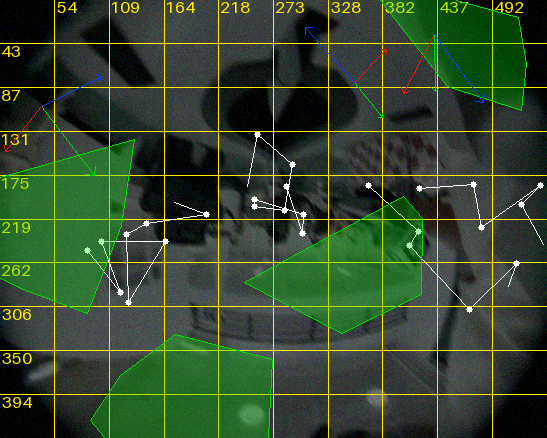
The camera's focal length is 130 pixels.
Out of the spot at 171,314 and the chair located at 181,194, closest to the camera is the chair located at 181,194.
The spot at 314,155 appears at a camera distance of 1.55 m.
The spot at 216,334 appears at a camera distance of 2.64 m.
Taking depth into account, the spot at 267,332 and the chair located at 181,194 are 3.50 m apart.
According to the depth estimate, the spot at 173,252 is 2.30 m from the camera.
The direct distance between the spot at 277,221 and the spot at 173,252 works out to 2.27 m.
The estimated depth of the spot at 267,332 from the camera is 2.64 m.
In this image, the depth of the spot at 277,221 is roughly 2.32 m.
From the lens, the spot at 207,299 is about 2.66 m away.
